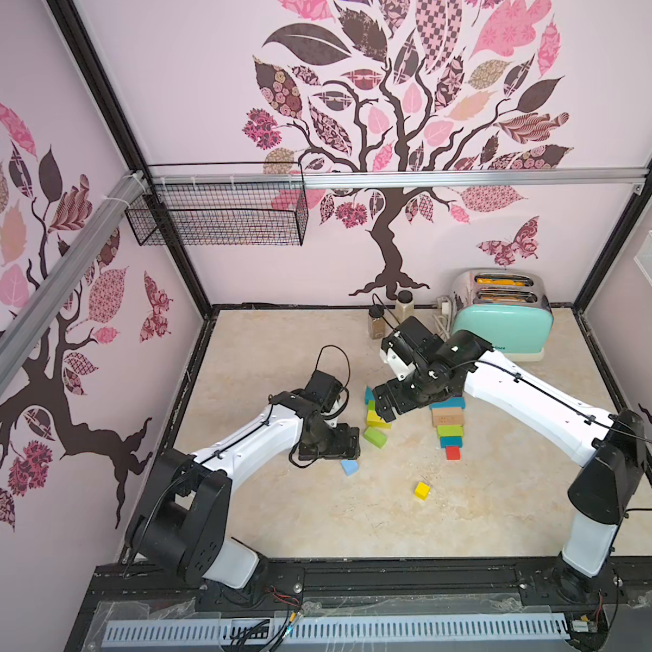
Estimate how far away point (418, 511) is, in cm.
84.9
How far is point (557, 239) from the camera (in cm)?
111.2
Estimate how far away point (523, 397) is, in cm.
51.0
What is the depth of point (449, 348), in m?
0.570
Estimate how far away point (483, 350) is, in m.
0.563
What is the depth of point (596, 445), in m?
0.458
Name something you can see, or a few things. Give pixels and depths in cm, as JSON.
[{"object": "small yellow cube block", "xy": [423, 490], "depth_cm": 85.7}, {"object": "printed wood rectangle block", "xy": [438, 419], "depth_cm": 97.8}, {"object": "plain wood rectangle block", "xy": [438, 414], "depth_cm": 99.0}]
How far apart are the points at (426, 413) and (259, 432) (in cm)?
53.6
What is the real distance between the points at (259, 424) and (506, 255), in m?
0.885
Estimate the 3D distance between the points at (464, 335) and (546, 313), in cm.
50.8
